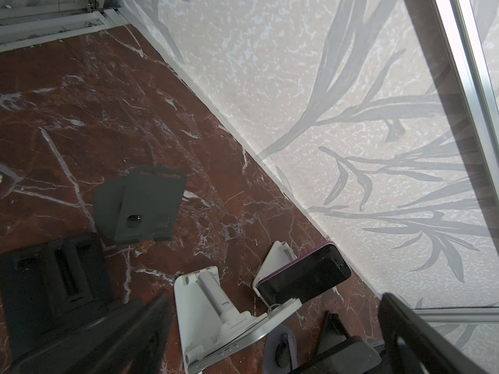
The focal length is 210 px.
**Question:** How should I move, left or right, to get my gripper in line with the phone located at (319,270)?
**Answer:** I'd say right.

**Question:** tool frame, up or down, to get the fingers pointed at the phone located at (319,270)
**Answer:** Move the gripper down.

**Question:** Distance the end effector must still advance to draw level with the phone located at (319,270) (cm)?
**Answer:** 18.0 centimeters or so.

